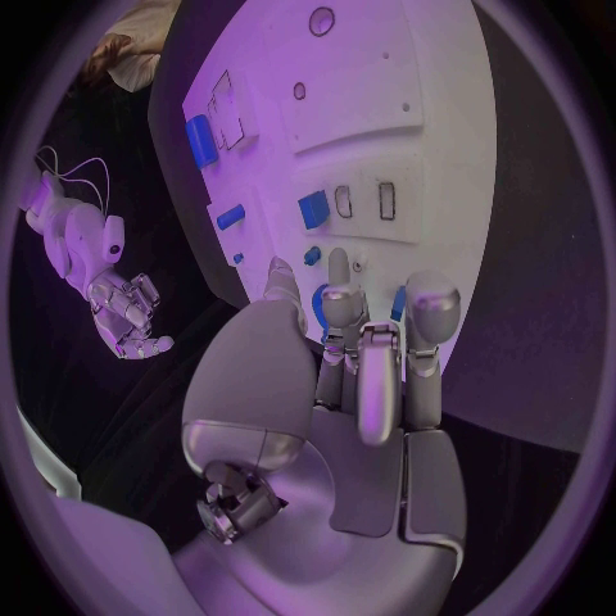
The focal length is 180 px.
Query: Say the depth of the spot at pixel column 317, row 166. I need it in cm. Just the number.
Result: 13.1
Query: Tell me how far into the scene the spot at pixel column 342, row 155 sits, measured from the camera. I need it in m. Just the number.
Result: 0.117
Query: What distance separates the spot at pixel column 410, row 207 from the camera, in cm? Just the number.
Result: 10.6
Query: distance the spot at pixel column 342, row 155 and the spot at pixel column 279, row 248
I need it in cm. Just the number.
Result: 12.4
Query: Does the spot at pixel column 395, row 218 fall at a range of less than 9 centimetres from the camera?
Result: No
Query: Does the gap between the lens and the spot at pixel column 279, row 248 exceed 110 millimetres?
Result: Yes
